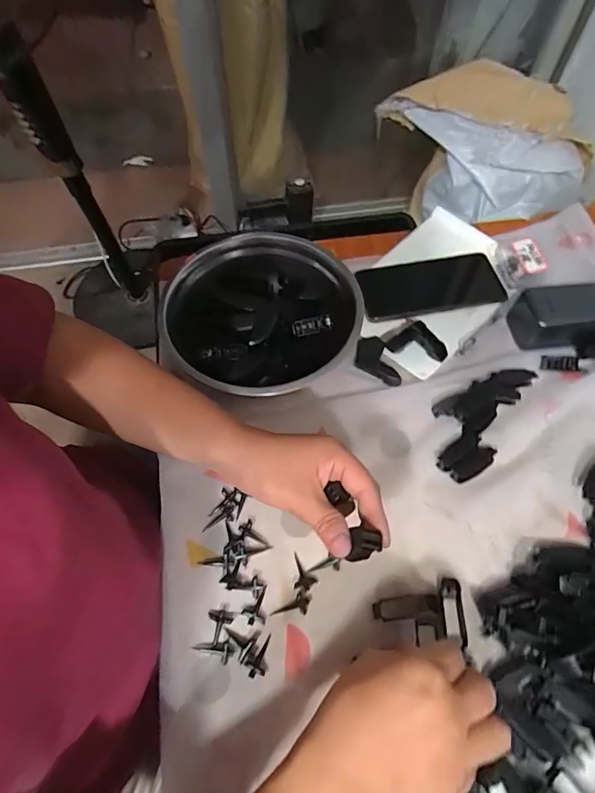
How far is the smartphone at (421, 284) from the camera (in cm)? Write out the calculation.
Opposite edges: (363, 298), (499, 278)
Real size across the line of sight ~ 16.5 cm
Apparent size = sqrt((499 - 363)**2 + (298 - 278)**2) = 137 px
Focal length ~ 430 px
Depth = focal length * real size / apparent size = 430 * 16.5 / 137 = 51.8 cm
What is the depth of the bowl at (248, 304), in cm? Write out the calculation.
Opposite edges: (158, 314), (363, 314)
Real size across the line of sight ~ 22.4 cm
Apparent size = 363 - 158 = 205 px
Depth = focal length * real size / apparent size = 430 * 22.4 / 205 = 47.0 cm
